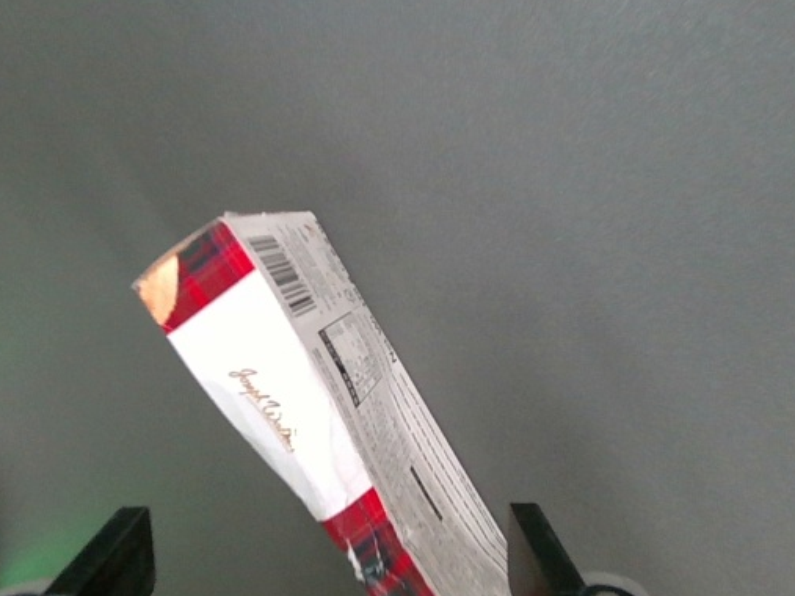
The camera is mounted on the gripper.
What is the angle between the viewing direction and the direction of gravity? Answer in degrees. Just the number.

18

